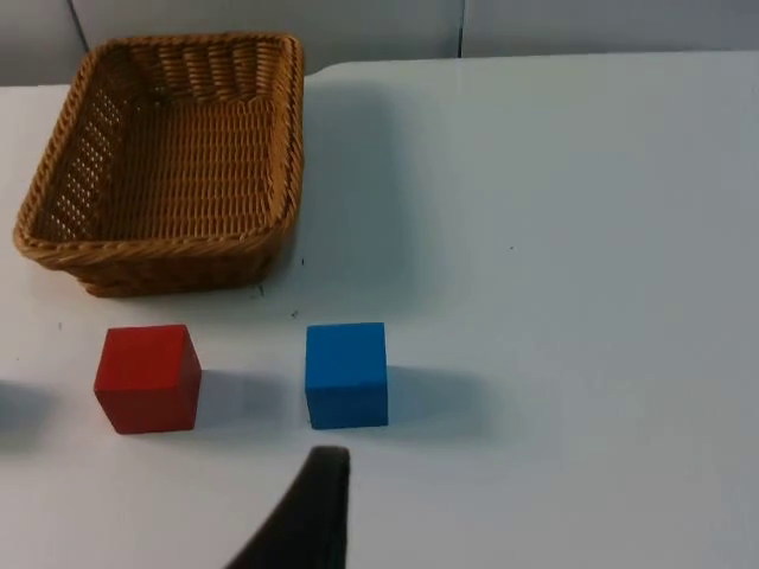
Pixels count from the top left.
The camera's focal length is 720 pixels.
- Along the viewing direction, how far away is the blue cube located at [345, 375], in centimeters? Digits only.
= 43.6
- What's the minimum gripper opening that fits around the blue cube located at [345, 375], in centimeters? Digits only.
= 4.9
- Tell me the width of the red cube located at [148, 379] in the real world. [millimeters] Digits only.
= 72
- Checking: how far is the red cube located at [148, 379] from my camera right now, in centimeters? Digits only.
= 43.7
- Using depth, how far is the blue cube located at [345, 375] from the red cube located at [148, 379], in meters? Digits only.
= 0.118
